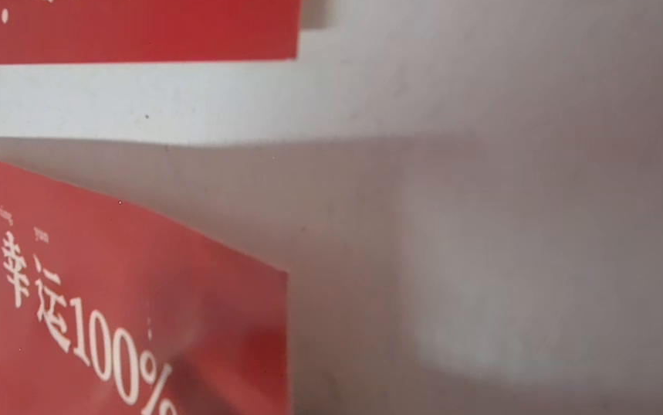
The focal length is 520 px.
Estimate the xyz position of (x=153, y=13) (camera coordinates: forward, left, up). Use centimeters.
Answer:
(10.1, 3.7, 3.8)

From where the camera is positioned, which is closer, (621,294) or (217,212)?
(621,294)

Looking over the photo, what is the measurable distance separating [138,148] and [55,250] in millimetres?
41

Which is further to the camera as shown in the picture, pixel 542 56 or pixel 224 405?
pixel 224 405

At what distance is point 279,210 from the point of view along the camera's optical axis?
9.5 cm

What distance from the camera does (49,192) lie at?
0.129 metres

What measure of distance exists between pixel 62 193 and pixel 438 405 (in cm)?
9.7

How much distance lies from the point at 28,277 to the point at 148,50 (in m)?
0.080

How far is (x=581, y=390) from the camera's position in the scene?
0.258 ft

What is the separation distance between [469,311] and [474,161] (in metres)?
0.020

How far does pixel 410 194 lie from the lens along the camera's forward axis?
8.3cm

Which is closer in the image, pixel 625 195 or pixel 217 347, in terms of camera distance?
pixel 625 195

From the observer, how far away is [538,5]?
0.070m

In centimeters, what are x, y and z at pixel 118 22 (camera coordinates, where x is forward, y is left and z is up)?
(10.7, 4.7, 3.9)

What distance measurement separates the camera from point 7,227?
5.67 inches

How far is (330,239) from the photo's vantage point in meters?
0.091

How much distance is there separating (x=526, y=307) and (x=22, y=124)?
13.5cm

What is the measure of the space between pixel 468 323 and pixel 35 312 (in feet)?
0.388

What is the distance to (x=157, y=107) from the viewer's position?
106 mm

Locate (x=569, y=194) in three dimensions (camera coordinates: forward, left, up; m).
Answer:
(0.074, -0.026, 0.002)

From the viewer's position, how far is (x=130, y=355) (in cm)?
11.3
